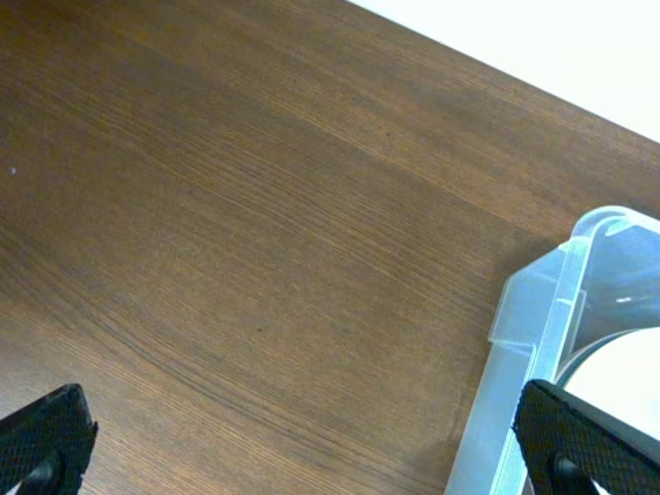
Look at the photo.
Q: Report the depth difference of the point at (x=277, y=371) with respect to the point at (x=616, y=223).
(1) 13.8 cm
(2) 9.1 cm
A: (2)
Q: Depth reading at the point at (x=391, y=164)?
(1) 44.0 cm
(2) 20.0 cm
A: (1)
Q: When you look at this photo, can you tell me which of the two, the point at (x=336, y=470) or the point at (x=85, y=461), is positioned farther away from the camera that took it?
(1) the point at (x=85, y=461)
(2) the point at (x=336, y=470)
A: (2)
